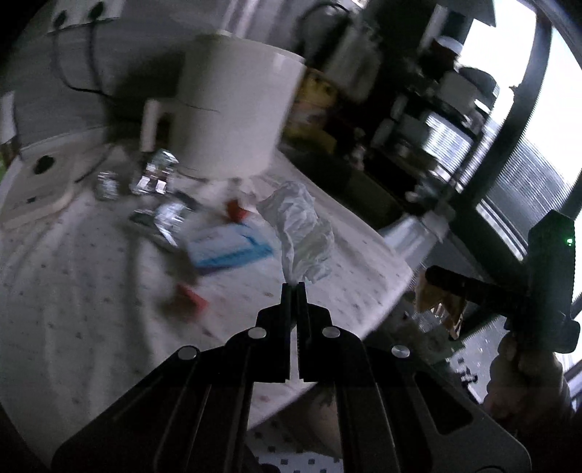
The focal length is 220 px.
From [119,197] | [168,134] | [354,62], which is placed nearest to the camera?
[119,197]

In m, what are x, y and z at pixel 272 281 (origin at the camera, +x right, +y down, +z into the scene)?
(-0.023, 0.060, 0.279)

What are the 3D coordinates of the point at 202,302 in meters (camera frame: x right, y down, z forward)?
(-0.092, 0.071, 0.213)

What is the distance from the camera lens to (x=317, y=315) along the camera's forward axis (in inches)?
3.57

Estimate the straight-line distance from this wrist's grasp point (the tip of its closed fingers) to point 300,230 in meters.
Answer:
0.04

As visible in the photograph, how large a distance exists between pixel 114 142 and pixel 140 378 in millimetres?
460

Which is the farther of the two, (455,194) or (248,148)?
(455,194)

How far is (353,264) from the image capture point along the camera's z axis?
0.35 metres

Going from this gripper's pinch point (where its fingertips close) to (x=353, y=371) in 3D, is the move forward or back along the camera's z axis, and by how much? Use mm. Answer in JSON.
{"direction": "back", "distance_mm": 73}

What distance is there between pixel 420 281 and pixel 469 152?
21.19 inches

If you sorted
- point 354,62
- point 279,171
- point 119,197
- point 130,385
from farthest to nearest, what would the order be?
point 354,62 > point 279,171 > point 119,197 > point 130,385

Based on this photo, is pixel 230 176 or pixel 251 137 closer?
pixel 251 137

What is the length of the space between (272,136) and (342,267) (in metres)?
0.26

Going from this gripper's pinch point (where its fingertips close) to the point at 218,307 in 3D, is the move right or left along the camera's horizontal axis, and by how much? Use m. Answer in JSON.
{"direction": "left", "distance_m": 0.079}

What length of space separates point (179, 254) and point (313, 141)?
1.981ft

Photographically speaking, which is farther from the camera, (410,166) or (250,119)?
(410,166)

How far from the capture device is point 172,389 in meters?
0.05

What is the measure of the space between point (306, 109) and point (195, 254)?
1.868ft

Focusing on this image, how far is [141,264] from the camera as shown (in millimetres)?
219

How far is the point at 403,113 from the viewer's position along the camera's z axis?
634 millimetres

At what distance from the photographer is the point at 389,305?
0.32 metres

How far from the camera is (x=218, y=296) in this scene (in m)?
0.24

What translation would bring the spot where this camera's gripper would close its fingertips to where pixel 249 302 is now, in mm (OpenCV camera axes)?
(-47, 44, 116)

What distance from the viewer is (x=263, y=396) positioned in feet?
0.57

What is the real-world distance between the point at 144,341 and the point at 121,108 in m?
0.48

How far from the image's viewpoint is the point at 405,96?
24.43 inches

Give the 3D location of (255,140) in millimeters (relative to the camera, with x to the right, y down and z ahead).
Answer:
(-61, -162, 363)
